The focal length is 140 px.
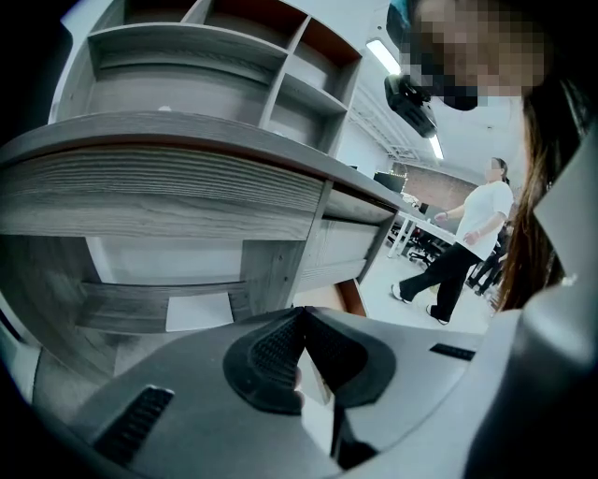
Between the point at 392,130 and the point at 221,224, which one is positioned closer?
the point at 221,224

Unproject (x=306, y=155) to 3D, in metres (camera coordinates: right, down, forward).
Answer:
(0.004, -0.048, 0.076)

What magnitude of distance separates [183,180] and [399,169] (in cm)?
621.0

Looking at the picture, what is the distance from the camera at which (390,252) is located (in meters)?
2.096

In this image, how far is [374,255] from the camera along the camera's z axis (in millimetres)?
311

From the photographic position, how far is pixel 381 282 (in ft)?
4.429

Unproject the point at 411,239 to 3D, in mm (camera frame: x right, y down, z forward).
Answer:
(2361, 45, 2558)

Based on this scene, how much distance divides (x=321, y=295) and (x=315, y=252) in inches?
6.76

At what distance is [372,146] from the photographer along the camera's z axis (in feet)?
12.549

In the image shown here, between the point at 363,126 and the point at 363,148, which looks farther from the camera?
the point at 363,148

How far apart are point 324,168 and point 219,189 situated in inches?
3.12

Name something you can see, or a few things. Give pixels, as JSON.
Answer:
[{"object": "desk", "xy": [169, 197]}]

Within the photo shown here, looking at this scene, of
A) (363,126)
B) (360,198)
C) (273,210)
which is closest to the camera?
(273,210)

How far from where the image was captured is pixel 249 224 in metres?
0.123

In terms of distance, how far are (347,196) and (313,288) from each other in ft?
0.553

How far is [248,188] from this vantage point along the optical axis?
4.24 inches

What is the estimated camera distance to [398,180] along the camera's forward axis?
2012 mm

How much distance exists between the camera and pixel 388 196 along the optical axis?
0.141 metres
